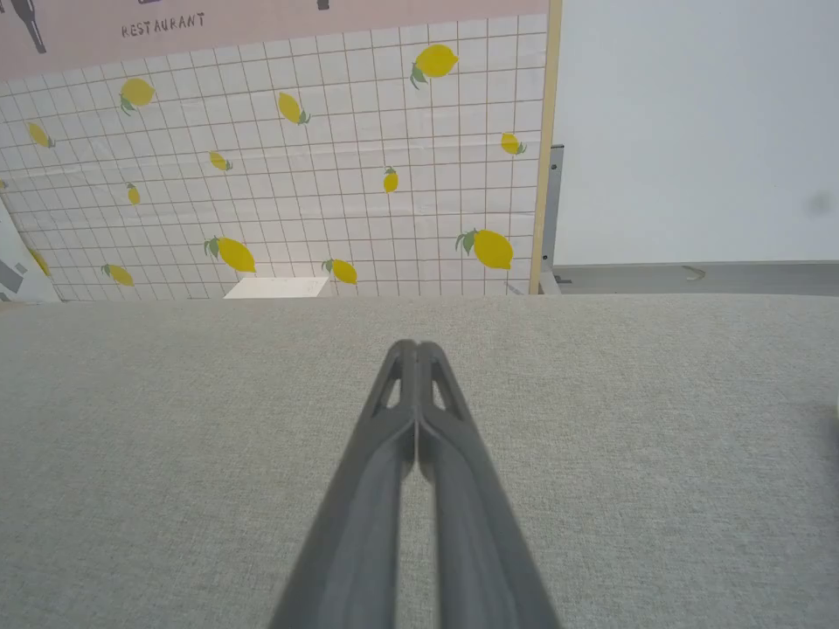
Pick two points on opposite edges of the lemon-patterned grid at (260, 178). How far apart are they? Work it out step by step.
True size ≈ 47.4 cm
Edge pixels: (248, 44), (270, 275)
Size in pixels = sqrt((270 - 248)^2 + (275 - 44)^2) = 232 px
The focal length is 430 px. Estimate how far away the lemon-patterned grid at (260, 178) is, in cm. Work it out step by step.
Distance from the camera = focal length * true size / size in pixels = 430 * 47.4 / 232 = 87.9 cm
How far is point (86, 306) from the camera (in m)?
0.514
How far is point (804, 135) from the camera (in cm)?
85.6
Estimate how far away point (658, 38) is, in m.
0.811
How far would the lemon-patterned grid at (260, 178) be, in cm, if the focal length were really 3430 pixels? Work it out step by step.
Distance from the camera = focal length * true size / size in pixels = 3430 * 47.4 / 232 = 700.8 cm
